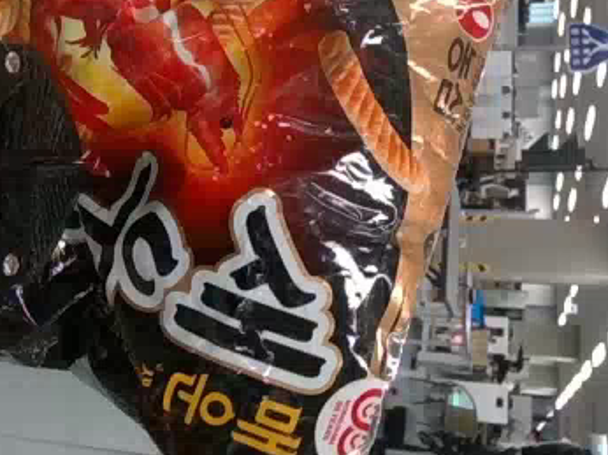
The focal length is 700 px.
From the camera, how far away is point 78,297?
0.18 m

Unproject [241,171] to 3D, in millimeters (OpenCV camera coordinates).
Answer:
(-17, -15, 187)

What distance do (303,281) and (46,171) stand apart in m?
0.07

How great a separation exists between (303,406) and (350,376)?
1.4 centimetres

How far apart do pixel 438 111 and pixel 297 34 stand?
1.81 inches

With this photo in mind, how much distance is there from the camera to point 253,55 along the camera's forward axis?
0.619ft

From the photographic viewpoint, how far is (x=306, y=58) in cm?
18.8

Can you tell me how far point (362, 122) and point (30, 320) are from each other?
10.0 centimetres

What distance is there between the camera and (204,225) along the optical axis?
0.609ft

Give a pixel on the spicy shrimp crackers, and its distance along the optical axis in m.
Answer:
(217, 130), 0.188 m

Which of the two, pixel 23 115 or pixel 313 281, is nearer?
pixel 23 115

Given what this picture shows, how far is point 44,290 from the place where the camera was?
17.7cm

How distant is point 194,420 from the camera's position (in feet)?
0.59

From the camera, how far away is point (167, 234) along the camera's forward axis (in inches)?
7.36

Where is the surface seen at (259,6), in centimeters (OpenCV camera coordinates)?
(-1.3, -6.2, 19.0)

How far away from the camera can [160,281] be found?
0.19 meters

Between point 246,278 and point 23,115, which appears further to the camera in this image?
point 246,278
